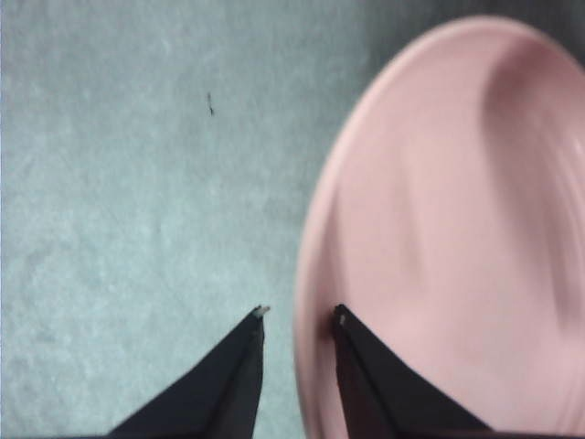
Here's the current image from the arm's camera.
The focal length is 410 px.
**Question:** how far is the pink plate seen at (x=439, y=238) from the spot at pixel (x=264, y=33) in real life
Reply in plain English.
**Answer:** Straight-line distance, the spot at pixel (x=264, y=33) to the pink plate seen at (x=439, y=238): 7.6 in.

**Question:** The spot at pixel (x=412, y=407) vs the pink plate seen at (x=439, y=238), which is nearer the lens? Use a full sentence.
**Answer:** Between the spot at pixel (x=412, y=407) and the pink plate seen at (x=439, y=238), the one closer to the camera is the spot at pixel (x=412, y=407).

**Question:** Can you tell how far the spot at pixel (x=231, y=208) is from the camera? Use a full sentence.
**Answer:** The depth of the spot at pixel (x=231, y=208) is 11.6 in.

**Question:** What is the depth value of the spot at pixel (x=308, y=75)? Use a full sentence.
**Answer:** The estimated depth of the spot at pixel (x=308, y=75) from the camera is 10.5 in.

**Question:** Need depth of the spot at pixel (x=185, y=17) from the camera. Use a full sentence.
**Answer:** The camera's distance to the spot at pixel (x=185, y=17) comes out to 11.7 in.

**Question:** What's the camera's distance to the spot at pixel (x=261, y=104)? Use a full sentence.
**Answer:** Looking through the camera, the spot at pixel (x=261, y=104) is about 11.0 in away.

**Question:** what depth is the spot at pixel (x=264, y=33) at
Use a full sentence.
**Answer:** The range from the camera to the spot at pixel (x=264, y=33) is 10.9 in.

